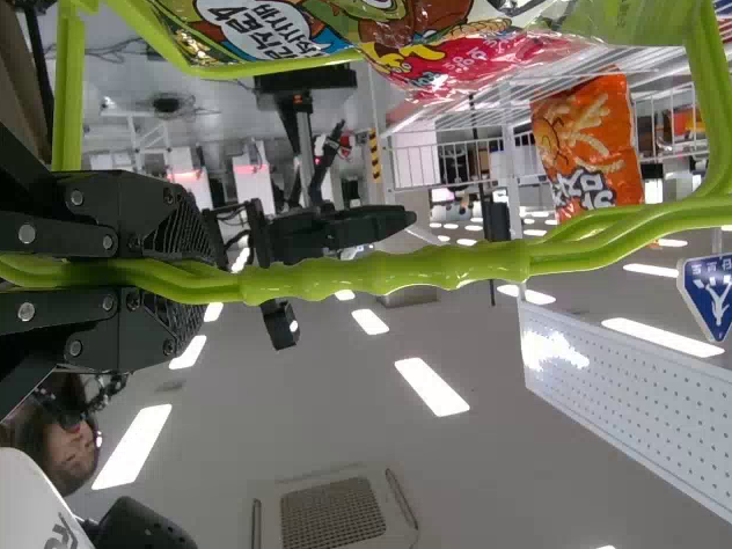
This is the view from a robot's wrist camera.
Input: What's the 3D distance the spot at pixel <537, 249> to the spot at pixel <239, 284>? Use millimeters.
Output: 96
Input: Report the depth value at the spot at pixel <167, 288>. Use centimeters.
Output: 13.8
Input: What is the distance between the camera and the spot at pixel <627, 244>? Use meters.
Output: 0.144
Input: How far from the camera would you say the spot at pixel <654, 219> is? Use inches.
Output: 5.6
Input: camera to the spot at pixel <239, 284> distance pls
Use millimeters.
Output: 146
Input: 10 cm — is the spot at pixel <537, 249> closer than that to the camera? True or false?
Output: False
